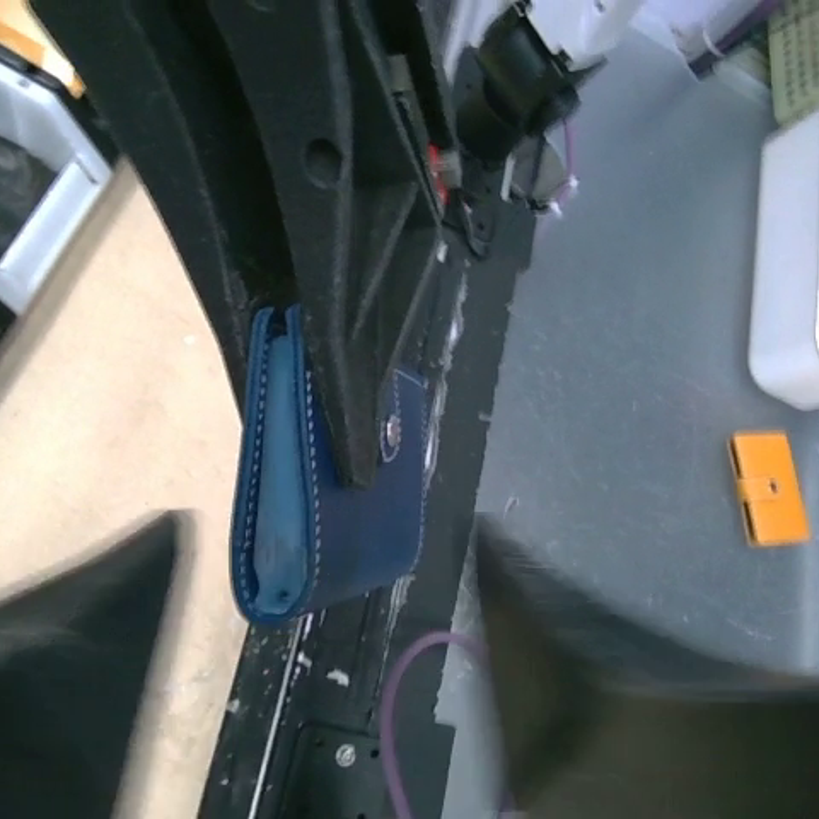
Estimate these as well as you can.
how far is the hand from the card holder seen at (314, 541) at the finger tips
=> 0.4 cm.
